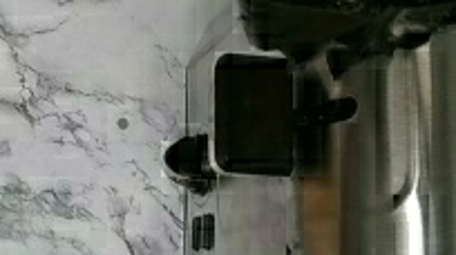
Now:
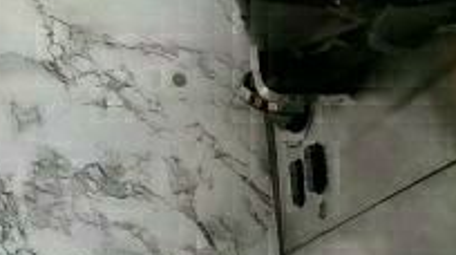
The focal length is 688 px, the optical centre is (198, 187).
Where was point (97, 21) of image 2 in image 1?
[61, 70]
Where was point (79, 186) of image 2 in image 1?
[36, 207]
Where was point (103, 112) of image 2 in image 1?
[60, 148]
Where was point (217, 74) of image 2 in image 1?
[153, 120]
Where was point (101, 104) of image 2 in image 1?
[59, 141]
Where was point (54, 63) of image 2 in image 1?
[24, 105]
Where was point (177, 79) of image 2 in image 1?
[121, 123]
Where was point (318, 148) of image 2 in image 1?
[210, 218]
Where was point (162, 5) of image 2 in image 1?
[115, 59]
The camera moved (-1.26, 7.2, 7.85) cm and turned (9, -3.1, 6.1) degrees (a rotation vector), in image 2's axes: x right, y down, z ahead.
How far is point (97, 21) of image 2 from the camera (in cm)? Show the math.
In image 1: (61, 70)
Lens distortion: small
Corrected for the turn = (61, 70) rotated by (-9, 3.1, -6.1) degrees = (95, 192)
Shift in y = 192 - 21 = 171 px
Pixels from centre = 192 - 187 = 5 px
Depth = (focal length * move down - pixels from centre * move ahead) / shift = (688 * 7.2 - 5 * 7.85) / 171 = (4953.6 - 39.25) / 171 = 4914.35 / 171 = 28.7 cm
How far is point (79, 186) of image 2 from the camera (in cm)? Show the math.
In image 1: (36, 207)
Lens distortion: small
Corrected for the turn = (36, 207) rotated by (-9, 3.1, -6.1) degrees = (81, 331)
Shift in y = 331 - 186 = 145 px
Pixels from centre = 331 - 187 = 144 px
Depth = (focal length * move down - pixels from centre * move ahead) / shift = (688 * 7.2 - 144 * 7.85) / 145 = (4953.6 - 1130.4) / 145 = 3823.2 / 145 = 26.4 cm
